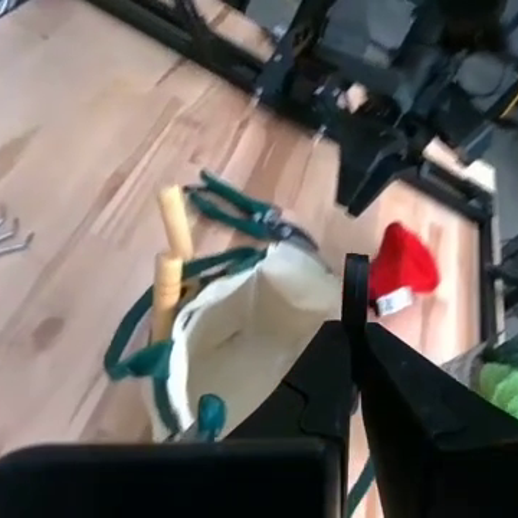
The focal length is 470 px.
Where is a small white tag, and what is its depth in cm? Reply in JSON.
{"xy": [394, 301], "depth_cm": 52.6}
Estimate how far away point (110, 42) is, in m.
0.618
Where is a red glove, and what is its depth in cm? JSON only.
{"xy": [403, 266], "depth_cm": 55.5}
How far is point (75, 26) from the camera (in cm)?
60.5
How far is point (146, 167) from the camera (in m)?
0.539
